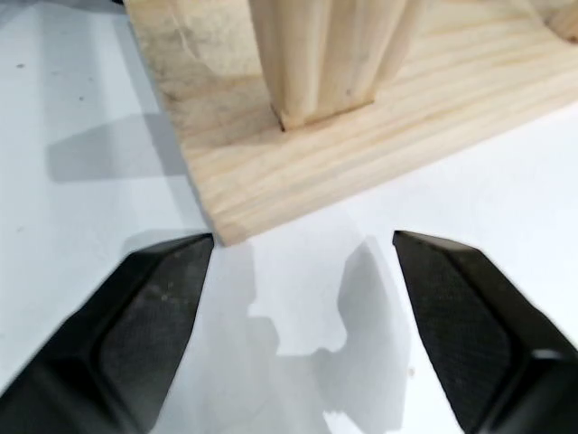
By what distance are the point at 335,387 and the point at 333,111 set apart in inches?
3.62

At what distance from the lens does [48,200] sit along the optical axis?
10.9 centimetres

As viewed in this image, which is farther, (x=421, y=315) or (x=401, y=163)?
(x=401, y=163)

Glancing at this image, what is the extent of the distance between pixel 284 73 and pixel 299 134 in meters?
0.03

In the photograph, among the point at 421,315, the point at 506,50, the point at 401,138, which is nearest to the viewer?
the point at 421,315

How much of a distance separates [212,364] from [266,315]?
0.02 meters

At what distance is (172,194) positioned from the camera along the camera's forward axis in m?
0.11

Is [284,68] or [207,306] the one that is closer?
[284,68]

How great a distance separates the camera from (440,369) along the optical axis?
7.1 cm

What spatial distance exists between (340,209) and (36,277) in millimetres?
116

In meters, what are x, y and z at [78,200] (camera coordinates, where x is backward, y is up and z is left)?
(-0.110, 0.012, 0.086)

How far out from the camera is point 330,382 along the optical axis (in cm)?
8.9

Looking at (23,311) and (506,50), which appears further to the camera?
(506,50)

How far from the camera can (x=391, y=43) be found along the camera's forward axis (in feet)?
0.24

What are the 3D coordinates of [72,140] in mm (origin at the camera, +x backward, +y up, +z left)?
(-121, 40, 98)

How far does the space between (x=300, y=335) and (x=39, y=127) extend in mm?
147

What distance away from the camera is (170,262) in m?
0.07

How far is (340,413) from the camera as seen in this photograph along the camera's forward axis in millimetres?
85

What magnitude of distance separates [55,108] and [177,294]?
0.401 ft

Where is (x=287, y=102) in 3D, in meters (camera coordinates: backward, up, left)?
(-0.083, 0.039, 0.002)

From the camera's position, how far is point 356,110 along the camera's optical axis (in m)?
0.10

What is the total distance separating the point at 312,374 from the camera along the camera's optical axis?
0.293ft

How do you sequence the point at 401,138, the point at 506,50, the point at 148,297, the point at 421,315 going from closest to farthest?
the point at 148,297
the point at 421,315
the point at 401,138
the point at 506,50
